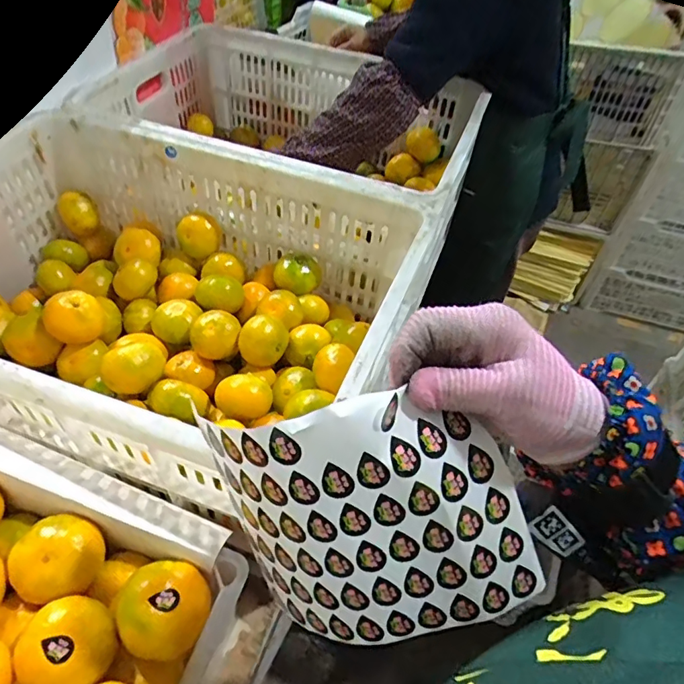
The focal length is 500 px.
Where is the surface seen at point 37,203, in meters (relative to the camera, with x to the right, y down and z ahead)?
(-0.456, -0.208, 0.752)

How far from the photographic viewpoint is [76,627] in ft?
1.23

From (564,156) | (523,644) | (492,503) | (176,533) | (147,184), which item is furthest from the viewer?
(564,156)

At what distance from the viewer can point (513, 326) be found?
272 mm

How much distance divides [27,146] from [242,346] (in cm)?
43.3

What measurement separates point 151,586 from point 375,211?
47.7cm

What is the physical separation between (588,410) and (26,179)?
784 millimetres

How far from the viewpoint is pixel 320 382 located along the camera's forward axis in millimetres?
571

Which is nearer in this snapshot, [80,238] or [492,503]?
[492,503]

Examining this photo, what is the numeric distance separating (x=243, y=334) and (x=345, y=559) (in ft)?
1.18

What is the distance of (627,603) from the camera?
0.788 feet

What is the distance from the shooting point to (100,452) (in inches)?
19.80

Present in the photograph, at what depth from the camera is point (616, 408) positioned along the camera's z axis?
0.906ft

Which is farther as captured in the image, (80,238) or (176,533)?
(80,238)

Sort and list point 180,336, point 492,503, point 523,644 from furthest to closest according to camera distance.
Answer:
point 180,336 > point 492,503 > point 523,644

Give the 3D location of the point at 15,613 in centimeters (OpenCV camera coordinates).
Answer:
(-26.6, 22.1, 40.9)

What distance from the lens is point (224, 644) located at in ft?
1.83

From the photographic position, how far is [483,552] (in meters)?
0.29

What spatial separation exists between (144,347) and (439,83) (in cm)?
74.0

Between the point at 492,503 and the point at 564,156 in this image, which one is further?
the point at 564,156

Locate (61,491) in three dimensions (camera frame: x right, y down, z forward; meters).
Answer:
(-0.240, 0.128, 0.429)

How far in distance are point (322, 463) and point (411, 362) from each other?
0.07 m

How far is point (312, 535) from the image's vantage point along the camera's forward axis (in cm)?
28.7
